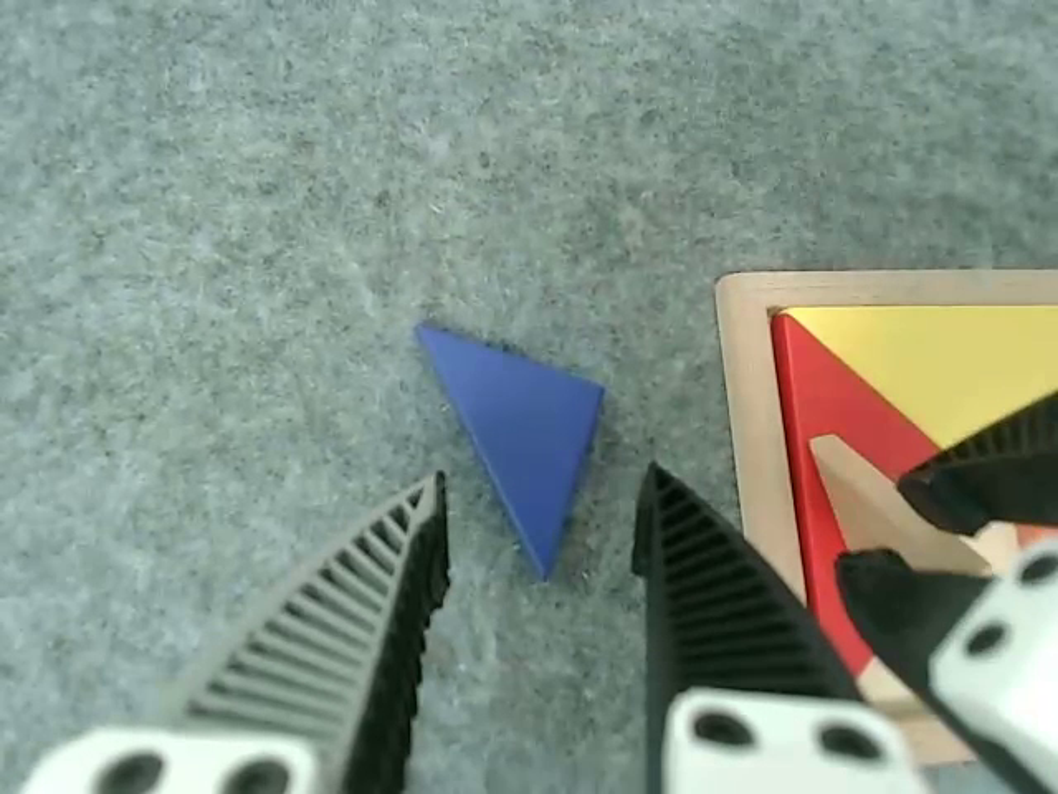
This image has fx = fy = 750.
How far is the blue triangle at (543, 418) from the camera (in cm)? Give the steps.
True size ~ 3.4 cm
Edge pixels: (478, 453), (603, 388)
Size in the image = sqrt((603 - 478)**2 + (453 - 388)**2) = 141 px
Depth = focal length * true size / size in the image = 750 * 3.4 / 141 = 18.1 cm
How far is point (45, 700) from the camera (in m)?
0.16
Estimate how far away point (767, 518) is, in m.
0.18
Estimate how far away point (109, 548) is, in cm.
16.5
